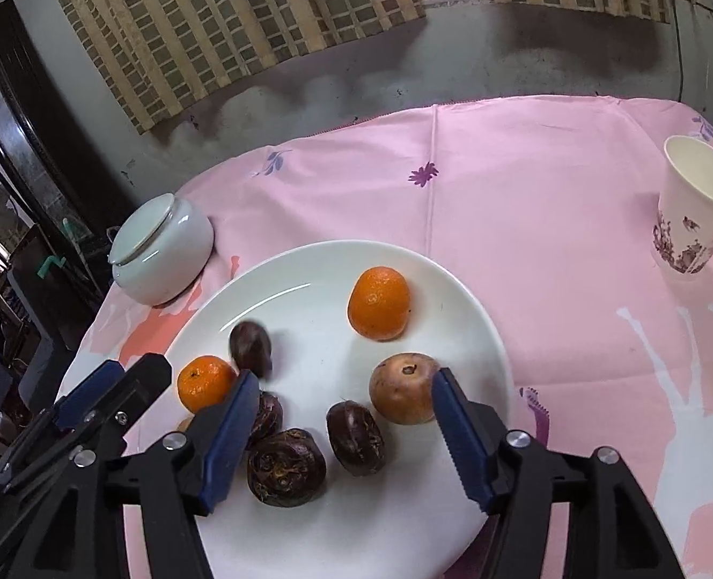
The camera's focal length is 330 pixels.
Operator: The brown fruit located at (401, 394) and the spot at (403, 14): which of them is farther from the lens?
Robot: The spot at (403, 14).
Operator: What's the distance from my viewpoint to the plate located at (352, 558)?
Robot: Roughly 13.3 cm.
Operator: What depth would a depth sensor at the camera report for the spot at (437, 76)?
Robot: Roughly 69.3 cm.
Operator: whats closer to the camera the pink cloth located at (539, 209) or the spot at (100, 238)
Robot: The pink cloth located at (539, 209).
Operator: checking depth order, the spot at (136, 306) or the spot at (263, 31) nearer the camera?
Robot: The spot at (136, 306).
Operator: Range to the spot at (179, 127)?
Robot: Roughly 89.6 cm.
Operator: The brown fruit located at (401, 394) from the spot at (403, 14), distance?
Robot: Roughly 76.5 cm.
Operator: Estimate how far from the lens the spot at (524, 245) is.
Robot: Roughly 21.7 cm.
